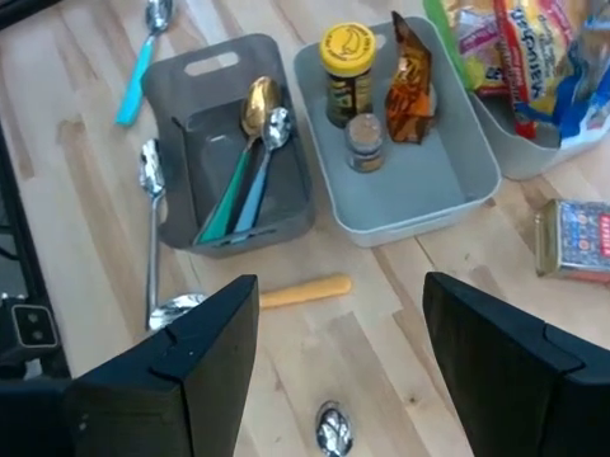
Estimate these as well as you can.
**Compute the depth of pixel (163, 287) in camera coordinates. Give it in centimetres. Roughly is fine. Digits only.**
42

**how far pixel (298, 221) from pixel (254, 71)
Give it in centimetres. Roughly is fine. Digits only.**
18

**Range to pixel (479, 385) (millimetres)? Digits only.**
79

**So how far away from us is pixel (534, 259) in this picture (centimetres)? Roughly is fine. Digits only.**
38

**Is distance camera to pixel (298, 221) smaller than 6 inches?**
No

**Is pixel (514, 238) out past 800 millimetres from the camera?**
No

